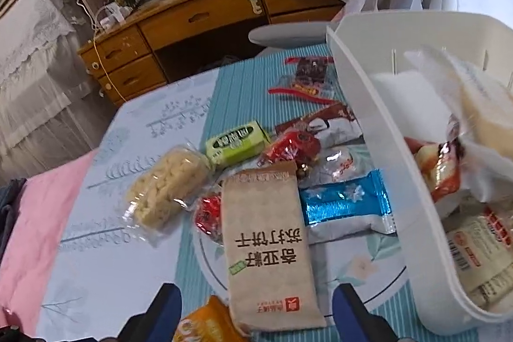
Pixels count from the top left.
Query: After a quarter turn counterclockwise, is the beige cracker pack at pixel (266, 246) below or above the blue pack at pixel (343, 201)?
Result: below
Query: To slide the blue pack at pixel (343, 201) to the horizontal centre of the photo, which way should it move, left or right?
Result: left
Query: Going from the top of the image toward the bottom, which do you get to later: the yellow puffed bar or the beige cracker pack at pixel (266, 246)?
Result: the beige cracker pack
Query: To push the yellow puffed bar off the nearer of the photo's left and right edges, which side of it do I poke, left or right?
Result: right
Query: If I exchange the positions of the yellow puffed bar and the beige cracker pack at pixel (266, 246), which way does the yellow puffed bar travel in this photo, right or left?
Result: right
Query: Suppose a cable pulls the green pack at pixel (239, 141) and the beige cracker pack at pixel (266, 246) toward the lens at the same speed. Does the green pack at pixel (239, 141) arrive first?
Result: no
